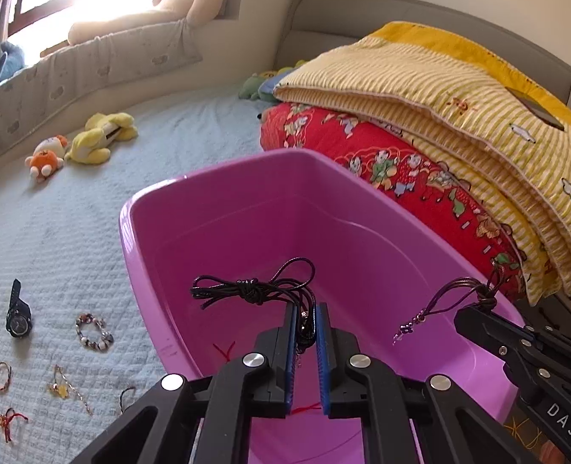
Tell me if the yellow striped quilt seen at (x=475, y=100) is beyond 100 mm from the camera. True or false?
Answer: True.
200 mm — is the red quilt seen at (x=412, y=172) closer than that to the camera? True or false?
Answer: False.
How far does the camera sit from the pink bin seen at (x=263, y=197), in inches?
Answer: Its depth is about 13.3 in.
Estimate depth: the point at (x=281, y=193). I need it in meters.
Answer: About 0.350 m.
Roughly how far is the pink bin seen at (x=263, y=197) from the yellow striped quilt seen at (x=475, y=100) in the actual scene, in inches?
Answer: Estimated: 12.4 in.
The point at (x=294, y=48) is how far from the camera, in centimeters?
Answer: It's 117.5 cm away.
